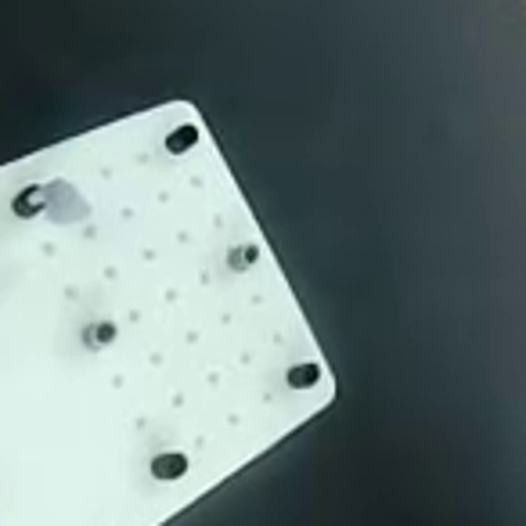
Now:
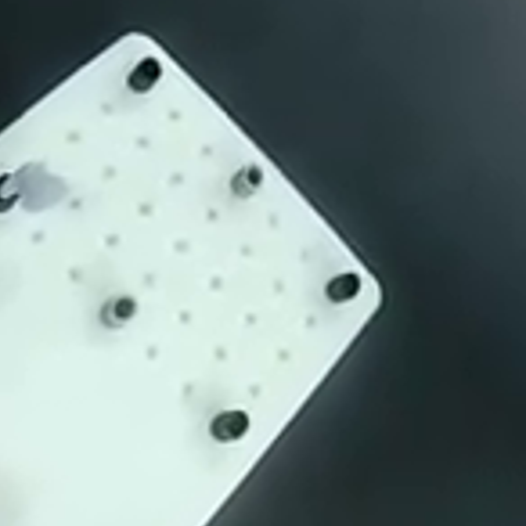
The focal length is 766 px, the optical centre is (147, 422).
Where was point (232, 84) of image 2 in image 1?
[256, 172]
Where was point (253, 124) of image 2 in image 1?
[264, 211]
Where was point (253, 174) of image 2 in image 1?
[250, 254]
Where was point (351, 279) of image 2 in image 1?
[312, 370]
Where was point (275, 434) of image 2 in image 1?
[208, 486]
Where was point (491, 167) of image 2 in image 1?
[466, 311]
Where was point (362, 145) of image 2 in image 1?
[354, 259]
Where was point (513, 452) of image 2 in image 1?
out of view
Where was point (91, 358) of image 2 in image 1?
[63, 368]
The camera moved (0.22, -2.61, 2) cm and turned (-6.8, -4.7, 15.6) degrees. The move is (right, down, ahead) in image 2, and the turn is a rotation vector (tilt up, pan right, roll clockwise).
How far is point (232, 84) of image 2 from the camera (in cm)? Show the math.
Match in image 1: (256, 172)
Lens distortion: too large to triangulate
Depth ~ 31.3 cm
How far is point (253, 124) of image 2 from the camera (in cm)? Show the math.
Match in image 1: (264, 211)
Lens distortion: too large to triangulate
Depth ~ 31.5 cm
